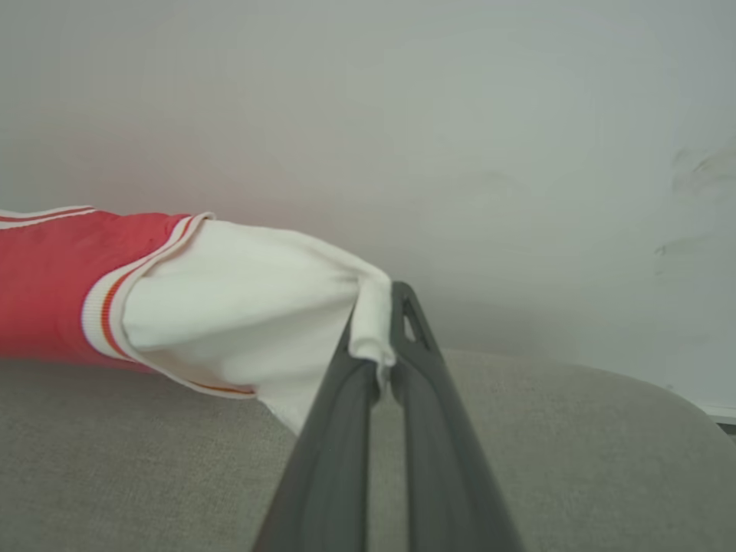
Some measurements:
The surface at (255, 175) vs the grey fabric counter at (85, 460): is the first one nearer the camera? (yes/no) no
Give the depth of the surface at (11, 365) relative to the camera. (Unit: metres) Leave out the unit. 0.253
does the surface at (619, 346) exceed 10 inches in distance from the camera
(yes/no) yes
